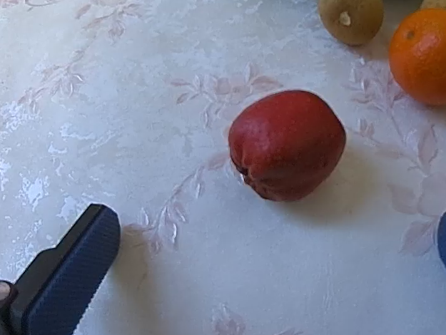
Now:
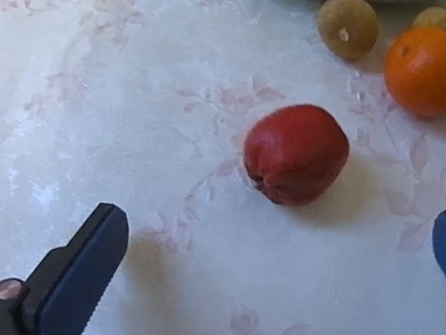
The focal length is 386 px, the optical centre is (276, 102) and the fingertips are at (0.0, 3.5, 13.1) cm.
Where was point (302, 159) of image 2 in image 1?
[291, 149]
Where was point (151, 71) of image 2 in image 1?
[145, 62]
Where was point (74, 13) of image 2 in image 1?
[72, 7]
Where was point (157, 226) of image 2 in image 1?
[143, 223]
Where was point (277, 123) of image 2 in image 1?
[263, 110]
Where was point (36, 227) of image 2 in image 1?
[24, 222]
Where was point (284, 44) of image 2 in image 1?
[285, 31]
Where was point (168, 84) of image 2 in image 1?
[162, 75]
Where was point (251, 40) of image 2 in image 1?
[250, 28]
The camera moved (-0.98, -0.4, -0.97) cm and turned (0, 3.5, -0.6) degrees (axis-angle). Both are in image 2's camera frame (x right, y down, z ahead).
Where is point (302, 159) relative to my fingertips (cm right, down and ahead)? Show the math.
Match in image 1: (291, 149)
Lens distortion: small
With the camera's turn undone = (291, 149) rotated by (0, -3.5, 0.6) degrees = (267, 149)
Parallax in x = 267 - 302 = -35 px
Pixels from centre = 267 - 276 = -9 px
Depth = (focal length * move right - pixels from centre * move ahead) / parallax = (386 * (-0.98) - (-9) * (-0.97)) / (-35) = (-378.28 - 8.73) / (-35) = -387.01 / (-35) = 11.1 cm
Right of the camera = (x - centre x) * depth / focal length = (302 - 276) * 11.1 / 386 = 0.7 cm
Down from the camera = (y - centre y) * depth / focal length = (159 - 102) * 11.1 / 386 = 1.6 cm
Offset = (right, down, depth) - fingertips = (0.7, 1.6, 11.1) - (0.0, 3.5, 13.1) = (0.7, -1.9, -2.0) cm
Would closing now pinch that exact spot? no
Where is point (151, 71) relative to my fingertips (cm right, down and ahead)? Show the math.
Match in image 1: (145, 62)
Lens distortion: small
With the camera's turn undone = (145, 62) rotated by (0, -3.5, 0.6) degrees = (119, 60)
Parallax in x = 119 - 151 = -32 px
Pixels from centre = 119 - 276 = -157 px
Depth = (focal length * move right - pixels from centre * move ahead) / parallax = (386 * (-0.98) - (-157) * (-0.97)) / (-32) = (-378.28 - 152.29) / (-32) = -530.57 / (-32) = 16.6 cm
Right of the camera: about -5.6 cm
Down from the camera: about -1.4 cm
Offset = (right, down, depth) - fingertips = (-5.6, -1.4, 16.6) - (0.0, 3.5, 13.1) = (-5.6, -4.9, 3.5) cm
Would closing now pinch that exact spot? no
